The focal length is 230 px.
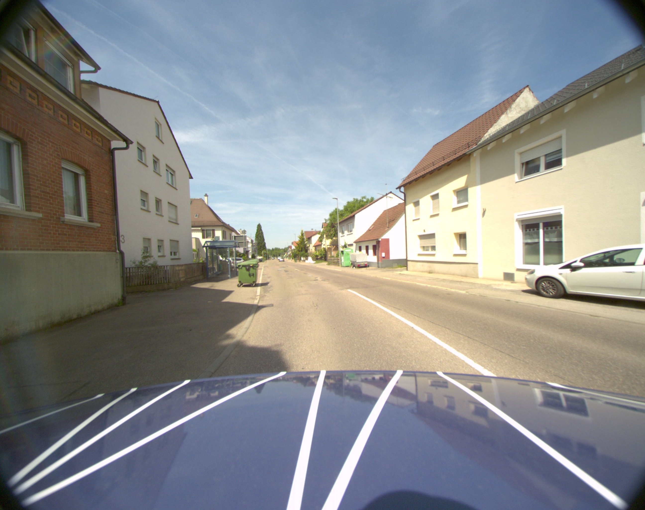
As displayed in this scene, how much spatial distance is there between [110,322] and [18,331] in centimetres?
164

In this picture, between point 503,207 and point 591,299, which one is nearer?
point 591,299

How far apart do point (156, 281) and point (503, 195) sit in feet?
53.4

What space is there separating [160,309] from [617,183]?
14.5 metres

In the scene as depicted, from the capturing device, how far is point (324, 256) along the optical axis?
43.8 m

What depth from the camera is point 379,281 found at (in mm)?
12605

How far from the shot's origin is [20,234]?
462cm

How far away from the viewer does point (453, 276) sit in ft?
41.8

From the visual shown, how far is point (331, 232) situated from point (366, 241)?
16061 millimetres

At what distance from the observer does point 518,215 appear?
30.1 ft

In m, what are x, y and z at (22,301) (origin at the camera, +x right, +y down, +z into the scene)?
(-6.07, 0.89, 4.56)

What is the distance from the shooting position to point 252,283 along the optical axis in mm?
12119

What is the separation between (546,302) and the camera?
659 centimetres

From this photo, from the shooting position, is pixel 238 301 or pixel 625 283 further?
pixel 238 301

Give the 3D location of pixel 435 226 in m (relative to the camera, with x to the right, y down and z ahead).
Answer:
(6.86, -1.88, 13.89)

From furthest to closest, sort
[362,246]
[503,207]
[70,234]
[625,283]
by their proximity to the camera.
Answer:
[362,246] → [503,207] → [70,234] → [625,283]

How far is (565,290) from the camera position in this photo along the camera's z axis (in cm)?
628

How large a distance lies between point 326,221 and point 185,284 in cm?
2997

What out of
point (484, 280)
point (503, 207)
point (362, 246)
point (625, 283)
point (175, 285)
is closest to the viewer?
point (625, 283)

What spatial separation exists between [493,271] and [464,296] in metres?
3.54

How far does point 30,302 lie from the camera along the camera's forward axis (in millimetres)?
4697

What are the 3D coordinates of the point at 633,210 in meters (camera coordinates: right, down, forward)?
(8.56, -1.30, 6.25)

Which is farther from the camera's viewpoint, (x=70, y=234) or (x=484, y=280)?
(x=484, y=280)
